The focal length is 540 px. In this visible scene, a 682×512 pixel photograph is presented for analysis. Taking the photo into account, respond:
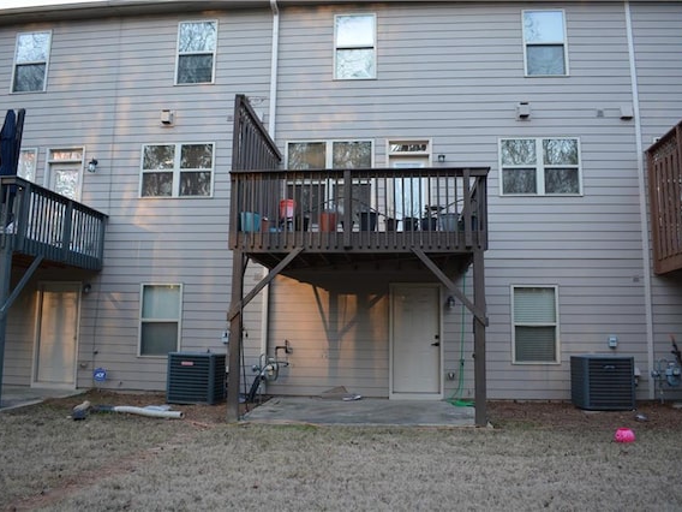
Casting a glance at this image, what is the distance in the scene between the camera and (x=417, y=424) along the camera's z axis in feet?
21.4

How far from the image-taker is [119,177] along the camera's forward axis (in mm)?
9494

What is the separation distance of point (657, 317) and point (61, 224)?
30.5 feet

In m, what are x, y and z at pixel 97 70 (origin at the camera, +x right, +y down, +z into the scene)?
(-4.43, -3.38, 9.83)

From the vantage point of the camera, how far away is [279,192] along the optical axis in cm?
711

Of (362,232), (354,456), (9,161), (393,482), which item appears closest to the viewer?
(393,482)

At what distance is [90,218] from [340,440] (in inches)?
231

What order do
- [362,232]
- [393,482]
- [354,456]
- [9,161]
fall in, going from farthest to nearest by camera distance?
[9,161]
[362,232]
[354,456]
[393,482]

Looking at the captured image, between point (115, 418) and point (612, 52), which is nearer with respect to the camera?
point (115, 418)

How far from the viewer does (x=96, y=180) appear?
31.2 ft

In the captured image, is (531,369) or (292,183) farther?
(531,369)

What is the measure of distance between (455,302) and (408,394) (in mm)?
1630

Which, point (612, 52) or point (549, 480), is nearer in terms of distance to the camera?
point (549, 480)

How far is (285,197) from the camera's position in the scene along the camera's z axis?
7.14 meters

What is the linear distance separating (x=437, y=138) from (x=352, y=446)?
5.45 m

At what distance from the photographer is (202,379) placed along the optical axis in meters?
8.03

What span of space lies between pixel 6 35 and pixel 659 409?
1283 centimetres

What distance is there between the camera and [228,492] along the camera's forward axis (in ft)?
13.1

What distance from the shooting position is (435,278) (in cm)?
873

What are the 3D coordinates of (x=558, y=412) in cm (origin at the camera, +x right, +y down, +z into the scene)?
(302, 217, 758)

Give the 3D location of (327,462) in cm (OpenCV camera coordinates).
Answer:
(-12, 184, 484)

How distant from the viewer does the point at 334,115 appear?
30.3 feet

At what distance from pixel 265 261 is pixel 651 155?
20.5ft
